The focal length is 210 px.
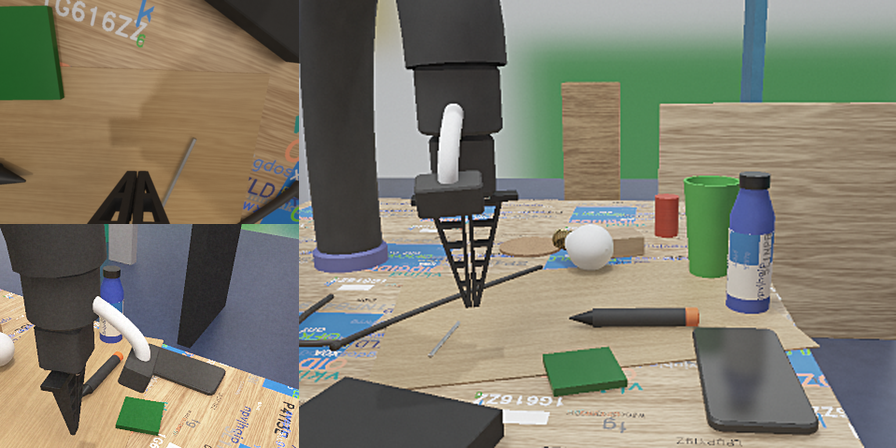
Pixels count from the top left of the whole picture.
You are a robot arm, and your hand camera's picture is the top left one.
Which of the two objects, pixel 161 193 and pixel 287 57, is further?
pixel 161 193

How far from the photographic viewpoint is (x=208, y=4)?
0.423 ft

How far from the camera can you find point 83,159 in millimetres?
162

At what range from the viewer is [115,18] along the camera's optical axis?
5.22 inches

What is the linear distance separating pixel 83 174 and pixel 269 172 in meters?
0.147

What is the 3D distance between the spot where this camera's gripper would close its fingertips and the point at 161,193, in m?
0.064

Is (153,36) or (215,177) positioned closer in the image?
(153,36)

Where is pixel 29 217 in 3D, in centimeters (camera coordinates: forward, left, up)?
(18.0, 10.4, -9.2)

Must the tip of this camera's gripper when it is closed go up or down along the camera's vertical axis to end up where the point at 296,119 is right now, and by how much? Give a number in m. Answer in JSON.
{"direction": "up", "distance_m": 0.029}

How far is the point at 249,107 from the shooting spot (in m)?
0.146

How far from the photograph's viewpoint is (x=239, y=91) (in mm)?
143

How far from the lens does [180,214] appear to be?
0.573ft

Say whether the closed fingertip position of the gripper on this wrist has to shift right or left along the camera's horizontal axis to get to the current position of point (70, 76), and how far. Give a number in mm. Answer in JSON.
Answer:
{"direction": "left", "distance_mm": 48}

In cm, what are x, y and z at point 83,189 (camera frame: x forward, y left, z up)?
(17.0, 5.4, -6.3)

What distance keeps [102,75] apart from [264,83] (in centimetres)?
11.0

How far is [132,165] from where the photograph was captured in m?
0.162

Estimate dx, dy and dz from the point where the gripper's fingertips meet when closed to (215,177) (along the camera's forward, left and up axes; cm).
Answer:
(4.8, -5.9, -1.7)

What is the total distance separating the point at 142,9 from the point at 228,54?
0.063 meters

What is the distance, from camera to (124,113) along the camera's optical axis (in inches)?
5.89

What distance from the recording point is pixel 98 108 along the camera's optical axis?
149mm

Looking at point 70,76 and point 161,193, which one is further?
point 161,193

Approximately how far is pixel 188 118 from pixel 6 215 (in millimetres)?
176

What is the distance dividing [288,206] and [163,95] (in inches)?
5.55

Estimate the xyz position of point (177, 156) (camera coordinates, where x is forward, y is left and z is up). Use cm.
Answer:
(15.9, -2.2, -3.4)

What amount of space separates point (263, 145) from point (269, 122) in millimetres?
18
